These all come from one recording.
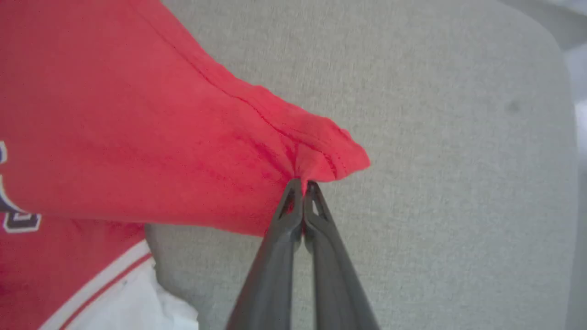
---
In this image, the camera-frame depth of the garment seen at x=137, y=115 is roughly 15.7cm.
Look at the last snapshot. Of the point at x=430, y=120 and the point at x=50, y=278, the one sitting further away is the point at x=430, y=120.
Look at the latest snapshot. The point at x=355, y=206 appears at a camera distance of 18.2cm.
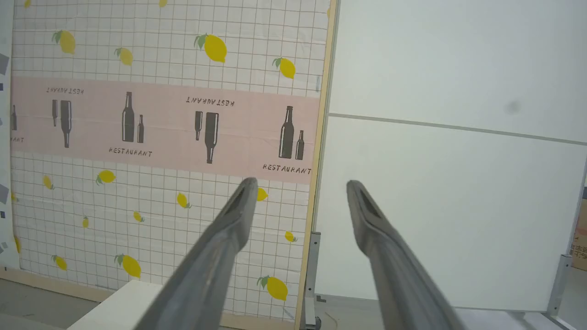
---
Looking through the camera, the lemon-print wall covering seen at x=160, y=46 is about 79.7cm away.
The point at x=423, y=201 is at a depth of 97.1cm.
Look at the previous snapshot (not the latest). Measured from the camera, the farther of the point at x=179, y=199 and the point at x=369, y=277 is the point at x=369, y=277.
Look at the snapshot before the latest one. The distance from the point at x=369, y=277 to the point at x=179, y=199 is 15.5cm.
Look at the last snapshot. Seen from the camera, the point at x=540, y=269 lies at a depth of 96.8cm.
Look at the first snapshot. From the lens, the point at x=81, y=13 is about 16.2cm away.
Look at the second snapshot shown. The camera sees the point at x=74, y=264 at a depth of 91.5cm.
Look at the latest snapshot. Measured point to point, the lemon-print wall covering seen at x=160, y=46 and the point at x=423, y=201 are 120.6cm apart.
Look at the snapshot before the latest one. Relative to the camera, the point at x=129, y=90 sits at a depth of 15.9cm.
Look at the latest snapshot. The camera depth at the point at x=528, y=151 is 92.6cm.
